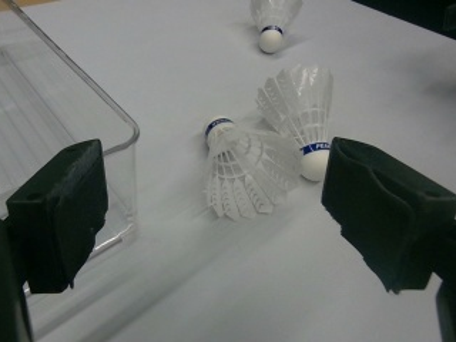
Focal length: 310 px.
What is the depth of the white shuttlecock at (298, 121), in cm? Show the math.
Actual span ≈ 4.5 cm
Endpoints: (267, 120), (327, 123)
Span in pixels = √((327 − 267)² + (123 − 120)²) = 60 px
Depth = focal length × actual span / span in pixels = 310 × 4.5 / 60 = 23.2 cm
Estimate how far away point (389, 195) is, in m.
0.075
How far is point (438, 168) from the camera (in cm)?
26.1
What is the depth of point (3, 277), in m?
0.055
